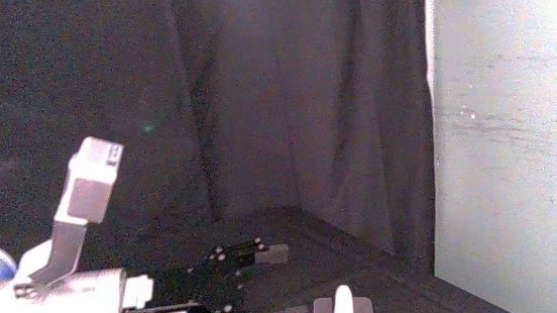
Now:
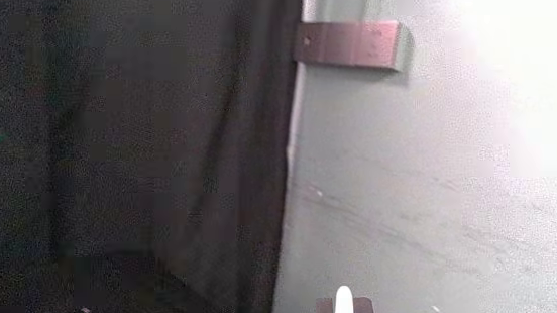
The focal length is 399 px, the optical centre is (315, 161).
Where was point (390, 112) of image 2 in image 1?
out of view
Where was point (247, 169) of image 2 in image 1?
[385, 104]
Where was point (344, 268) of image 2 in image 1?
[517, 198]
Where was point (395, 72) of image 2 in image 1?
out of view
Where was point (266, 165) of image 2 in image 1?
[405, 96]
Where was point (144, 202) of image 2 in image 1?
[286, 155]
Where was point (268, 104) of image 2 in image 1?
[397, 27]
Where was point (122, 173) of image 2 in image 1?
[260, 127]
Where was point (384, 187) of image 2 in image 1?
out of view
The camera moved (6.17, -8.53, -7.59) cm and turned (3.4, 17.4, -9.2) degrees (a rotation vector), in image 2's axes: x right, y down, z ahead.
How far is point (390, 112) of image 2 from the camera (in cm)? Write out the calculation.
In image 1: out of view, so can't triangulate
Depth ≈ 81.8 cm
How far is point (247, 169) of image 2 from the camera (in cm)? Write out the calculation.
In image 1: (385, 104)
Lens distortion: small
Corrected for the turn = (385, 104) rotated by (-3.4, -17.4, 9.2) degrees = (269, 131)
Shift in y = 131 - 169 = -38 px
Pixels from centre = 131 - 161 = -30 px
Depth = (focal length · move down - pixels from centre · move ahead) / shift = (399 · (-8.53) - (-30) · (-7.59)) / (-38) = (-3403.47 - 227.7) / (-38) = -3631.17 / (-38) = 95.6 cm
